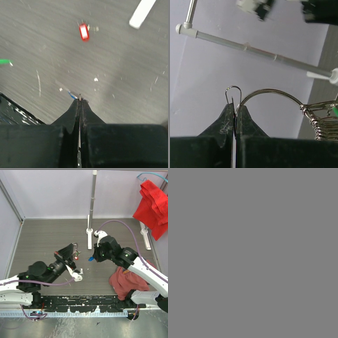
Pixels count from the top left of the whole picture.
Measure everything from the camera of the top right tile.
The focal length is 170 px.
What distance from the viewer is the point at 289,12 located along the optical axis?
770 millimetres

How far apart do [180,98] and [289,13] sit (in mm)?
596

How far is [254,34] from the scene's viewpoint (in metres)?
0.746

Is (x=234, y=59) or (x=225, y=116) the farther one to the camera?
(x=234, y=59)

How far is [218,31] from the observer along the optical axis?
713 mm

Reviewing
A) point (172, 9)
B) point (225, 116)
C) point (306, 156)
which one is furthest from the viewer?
point (172, 9)

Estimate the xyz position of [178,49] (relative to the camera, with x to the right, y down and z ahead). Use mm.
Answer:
(-313, -144, 687)

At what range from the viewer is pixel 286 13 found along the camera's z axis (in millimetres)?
766

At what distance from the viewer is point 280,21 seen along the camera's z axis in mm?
765

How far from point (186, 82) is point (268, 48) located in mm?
382

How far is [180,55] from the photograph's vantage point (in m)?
0.691

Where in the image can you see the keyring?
[271, 91]

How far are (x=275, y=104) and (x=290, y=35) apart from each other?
313 mm

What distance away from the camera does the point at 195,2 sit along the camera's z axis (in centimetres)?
49.2

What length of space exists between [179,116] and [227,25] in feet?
1.444

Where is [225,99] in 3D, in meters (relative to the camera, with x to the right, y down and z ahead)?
(-0.128, 0.068, 0.746)

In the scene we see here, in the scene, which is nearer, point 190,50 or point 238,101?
point 190,50

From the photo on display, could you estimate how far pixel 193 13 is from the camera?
49.5cm
